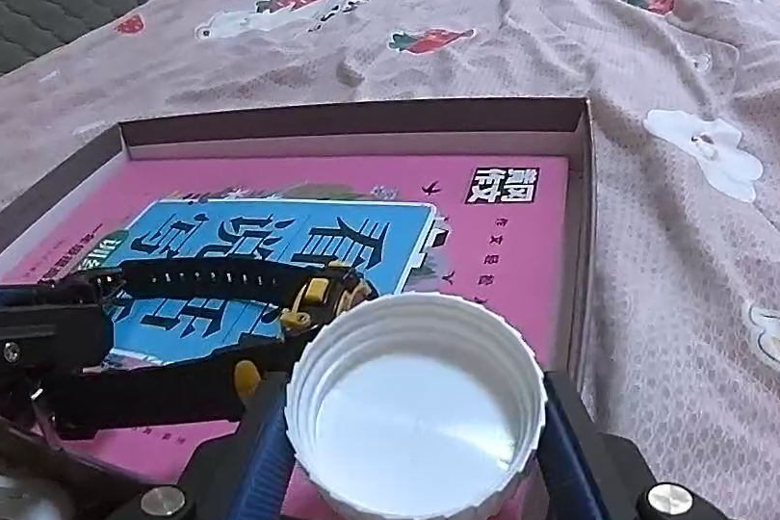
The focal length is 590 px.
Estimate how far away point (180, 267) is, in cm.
23.1
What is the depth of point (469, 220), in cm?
25.7
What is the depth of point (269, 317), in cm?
21.9
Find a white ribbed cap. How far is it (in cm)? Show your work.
Location: (416, 418)
Edge pixels: (285, 411), (543, 422)
Apparent span = sqrt((543 - 285)^2 + (422 - 411)^2) = 258 px
True span ≈ 4.9 cm
Distance from the camera = focal length * true span / apparent span = 590 * 4.9 / 258 = 11.2 cm
